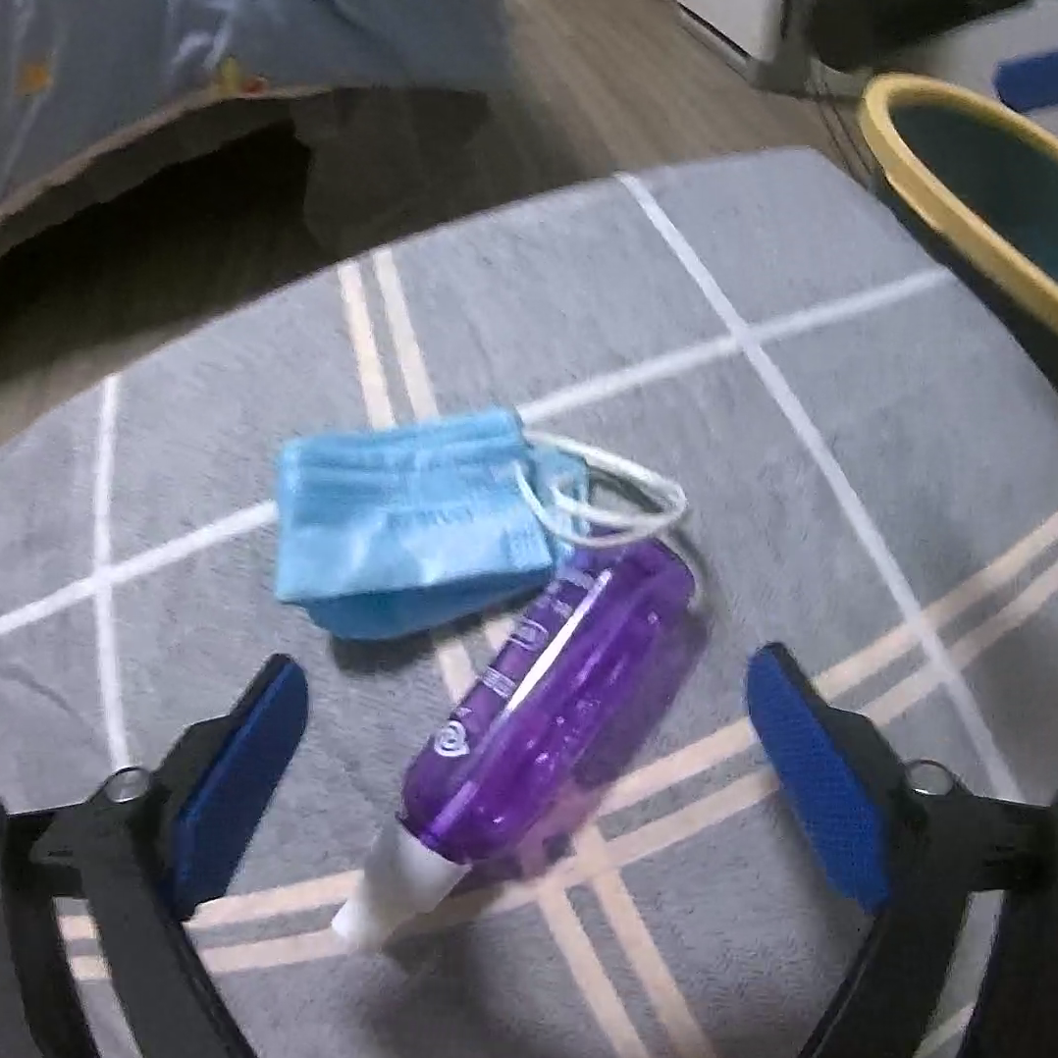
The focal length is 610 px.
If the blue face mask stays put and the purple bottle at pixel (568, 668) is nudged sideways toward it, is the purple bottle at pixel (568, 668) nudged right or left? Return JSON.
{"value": "left"}

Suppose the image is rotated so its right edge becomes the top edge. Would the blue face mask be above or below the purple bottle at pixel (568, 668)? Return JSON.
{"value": "below"}

